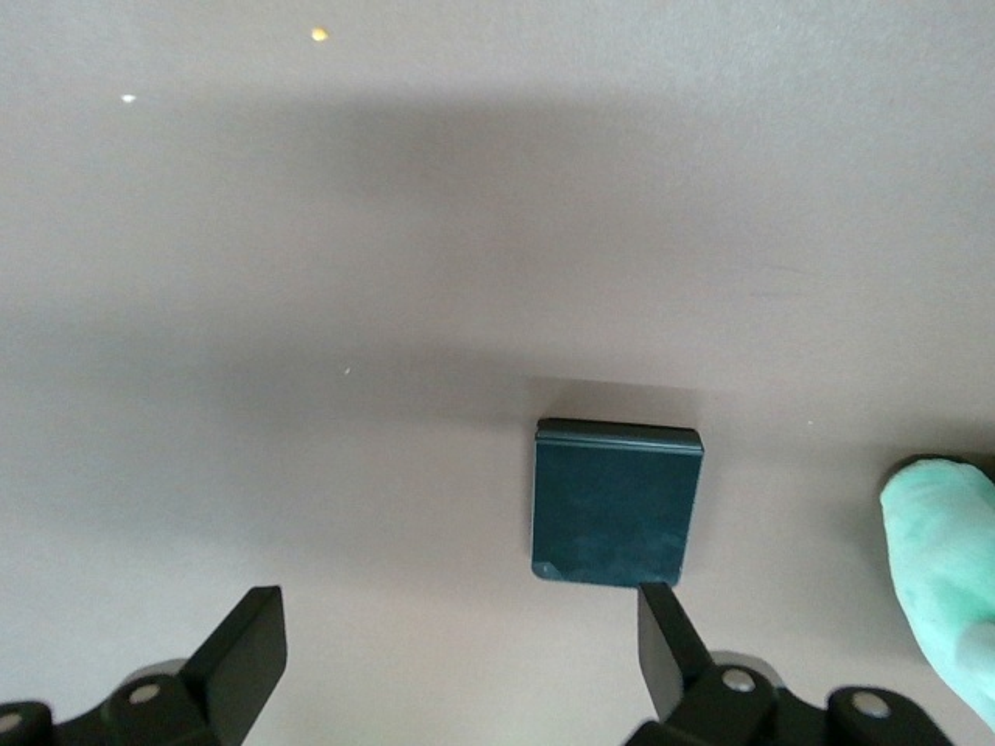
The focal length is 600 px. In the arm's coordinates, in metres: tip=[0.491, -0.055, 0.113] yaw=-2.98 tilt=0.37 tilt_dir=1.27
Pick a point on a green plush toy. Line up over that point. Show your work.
Green plush toy: pixel (938, 504)
Where the gripper would land: (516, 398)
Offset right in the image ≈ 0.167 m
Offset up in the image ≈ -0.020 m
Image right, in the arm's axes = (cos(yaw), sin(yaw)) = (cos(-2.98), sin(-2.98)) = (-0.987, -0.161)
Image up, in the arm's axes = (-sin(yaw), cos(yaw)) = (0.161, -0.987)
Move = offset right × image right + offset up × image up = 0.167 × (-0.987, -0.161) + (-0.020) × (0.161, -0.987) = (-0.168, -0.007) m
Target = tip + move = (0.491, -0.055) + (-0.168, -0.007) = (0.323, -0.062) m
Length of the move = √((-0.168)² + (-0.007)²) = 0.168 m
Already lined up (within 0.02 m)? 0.168 ≥ 0.02, so no
